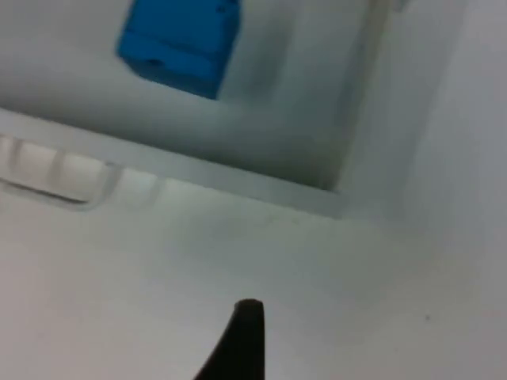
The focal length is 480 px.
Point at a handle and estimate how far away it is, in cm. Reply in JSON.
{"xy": [55, 180], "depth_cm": 30.3}
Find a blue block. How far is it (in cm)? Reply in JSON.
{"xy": [181, 39], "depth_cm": 24.0}
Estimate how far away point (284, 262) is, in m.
0.299
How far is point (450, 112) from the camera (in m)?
0.313
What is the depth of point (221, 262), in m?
0.299
